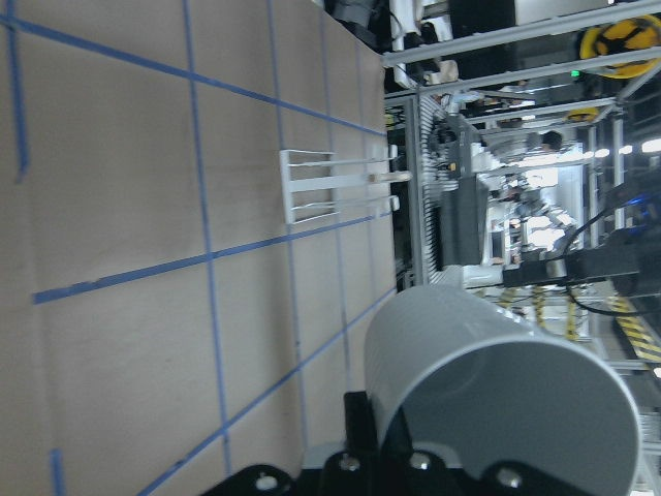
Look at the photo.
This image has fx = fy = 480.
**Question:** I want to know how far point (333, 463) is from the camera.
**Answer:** about 0.118 m

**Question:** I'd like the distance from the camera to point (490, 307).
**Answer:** about 0.178 m

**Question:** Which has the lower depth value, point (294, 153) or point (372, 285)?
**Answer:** point (294, 153)

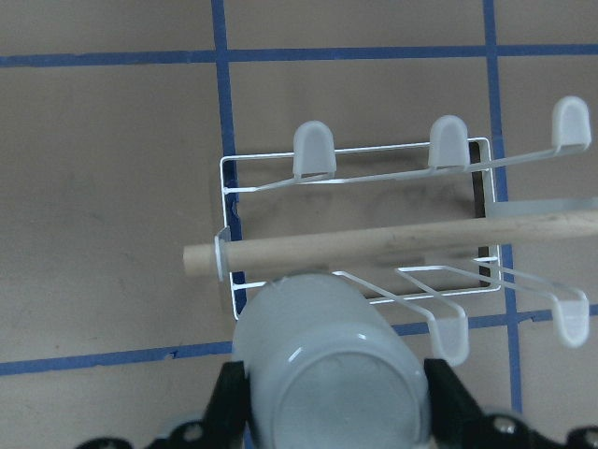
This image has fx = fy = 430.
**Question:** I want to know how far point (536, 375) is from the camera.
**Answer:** about 0.399 m

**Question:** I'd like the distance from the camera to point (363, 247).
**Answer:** about 0.194 m

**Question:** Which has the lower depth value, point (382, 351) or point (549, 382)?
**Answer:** point (382, 351)

